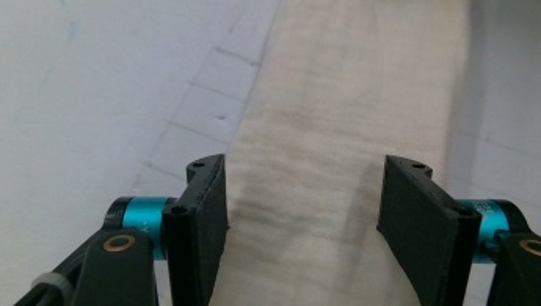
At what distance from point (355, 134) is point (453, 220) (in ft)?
0.23

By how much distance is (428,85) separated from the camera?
0.473ft

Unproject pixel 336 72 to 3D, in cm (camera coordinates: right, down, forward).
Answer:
(2.8, -3.4, 14.6)

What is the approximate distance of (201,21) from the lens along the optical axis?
0.16 m

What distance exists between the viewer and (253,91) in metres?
0.14

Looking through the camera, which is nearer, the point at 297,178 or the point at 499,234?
the point at 499,234

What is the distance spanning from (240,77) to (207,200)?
8.1cm

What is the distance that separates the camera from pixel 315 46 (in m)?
0.15

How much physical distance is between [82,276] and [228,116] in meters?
0.09

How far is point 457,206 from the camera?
2.84 inches

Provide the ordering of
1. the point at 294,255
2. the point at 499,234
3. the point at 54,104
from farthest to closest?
the point at 54,104, the point at 294,255, the point at 499,234

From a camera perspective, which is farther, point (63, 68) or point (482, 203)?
point (63, 68)

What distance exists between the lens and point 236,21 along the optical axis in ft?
0.51

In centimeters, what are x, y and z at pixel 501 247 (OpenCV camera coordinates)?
(4.6, 1.9, 6.6)

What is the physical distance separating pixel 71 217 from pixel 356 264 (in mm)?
103

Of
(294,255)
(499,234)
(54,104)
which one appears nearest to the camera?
(499,234)

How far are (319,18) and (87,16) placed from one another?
106 millimetres

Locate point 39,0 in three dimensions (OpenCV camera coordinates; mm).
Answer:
(-108, -71, 160)

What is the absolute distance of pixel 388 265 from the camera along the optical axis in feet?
0.38

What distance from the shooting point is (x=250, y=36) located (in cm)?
15.3

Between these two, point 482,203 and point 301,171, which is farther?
point 301,171

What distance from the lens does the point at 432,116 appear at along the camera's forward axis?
0.14 metres

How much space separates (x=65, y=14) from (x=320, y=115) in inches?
4.94
